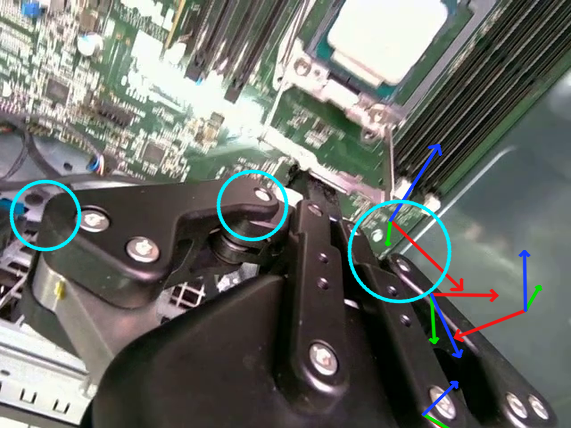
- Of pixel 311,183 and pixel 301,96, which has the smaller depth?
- Pixel 311,183
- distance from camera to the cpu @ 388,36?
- Approx. 16.3cm
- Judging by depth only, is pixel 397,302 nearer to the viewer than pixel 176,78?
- Yes
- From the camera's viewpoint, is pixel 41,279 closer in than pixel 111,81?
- Yes
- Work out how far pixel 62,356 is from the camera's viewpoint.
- Approx. 18.6cm
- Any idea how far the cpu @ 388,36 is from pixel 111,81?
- Approx. 14.3cm
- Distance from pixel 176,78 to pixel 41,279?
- Approx. 13.9cm
